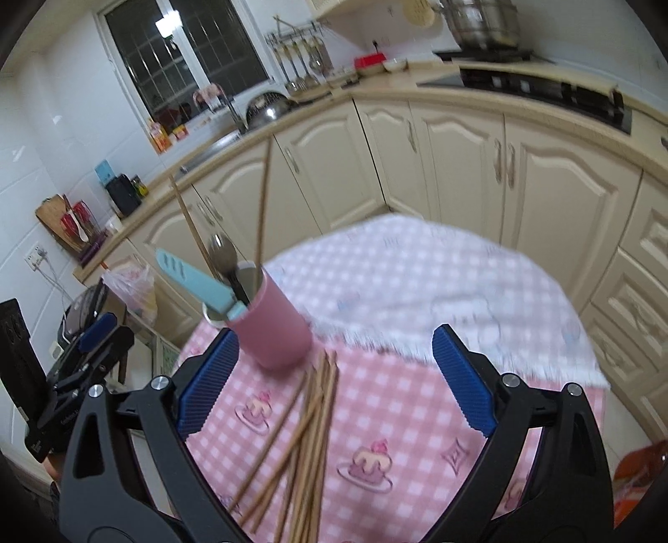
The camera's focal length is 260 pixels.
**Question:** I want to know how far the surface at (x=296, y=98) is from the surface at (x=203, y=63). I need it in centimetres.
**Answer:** Estimated: 70.6 centimetres.

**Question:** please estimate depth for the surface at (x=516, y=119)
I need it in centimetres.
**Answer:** Roughly 46.9 centimetres.

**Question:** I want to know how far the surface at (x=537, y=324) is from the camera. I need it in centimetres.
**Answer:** I'd estimate 20.5 centimetres.

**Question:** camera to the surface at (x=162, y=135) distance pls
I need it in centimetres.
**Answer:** The camera is 122.3 centimetres from the surface at (x=162, y=135).

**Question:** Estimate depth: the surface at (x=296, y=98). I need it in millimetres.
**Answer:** Looks like 1336 millimetres.

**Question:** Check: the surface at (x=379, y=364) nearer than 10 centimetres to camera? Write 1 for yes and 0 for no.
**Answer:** 0

